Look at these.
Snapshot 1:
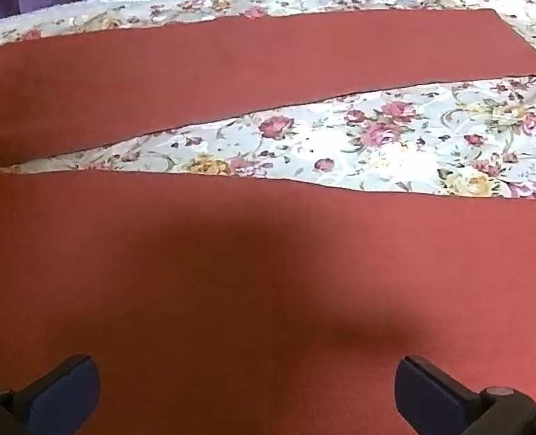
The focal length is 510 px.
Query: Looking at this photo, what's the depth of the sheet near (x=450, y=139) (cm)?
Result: 32.5 centimetres
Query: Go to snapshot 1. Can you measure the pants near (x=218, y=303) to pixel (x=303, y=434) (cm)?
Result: 7.6 centimetres
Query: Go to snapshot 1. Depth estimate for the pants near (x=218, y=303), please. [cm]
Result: 24.4 centimetres
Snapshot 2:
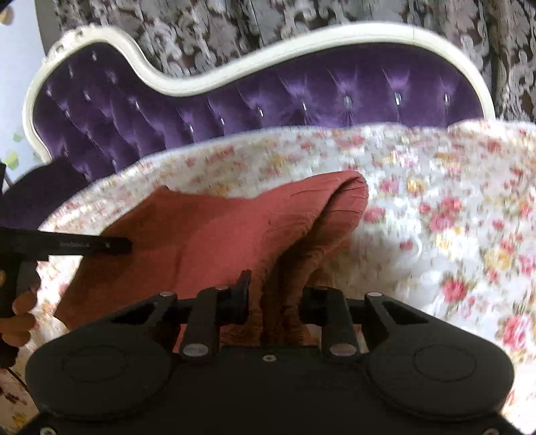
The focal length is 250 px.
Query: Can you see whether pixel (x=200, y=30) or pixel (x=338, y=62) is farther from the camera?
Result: pixel (x=200, y=30)
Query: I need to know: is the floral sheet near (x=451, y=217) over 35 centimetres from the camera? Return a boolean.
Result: false
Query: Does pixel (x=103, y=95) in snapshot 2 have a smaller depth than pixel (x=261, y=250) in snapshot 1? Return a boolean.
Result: false
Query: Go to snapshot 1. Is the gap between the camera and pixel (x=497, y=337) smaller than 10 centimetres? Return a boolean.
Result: false
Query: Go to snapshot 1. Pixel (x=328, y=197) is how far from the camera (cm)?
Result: 28.5 centimetres
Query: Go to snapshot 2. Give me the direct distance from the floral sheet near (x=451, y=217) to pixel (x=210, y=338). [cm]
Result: 24.5 centimetres
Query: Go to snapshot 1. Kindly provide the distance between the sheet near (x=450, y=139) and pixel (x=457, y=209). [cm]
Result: 6.9 centimetres
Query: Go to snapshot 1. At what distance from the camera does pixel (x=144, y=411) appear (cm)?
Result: 21.0 centimetres
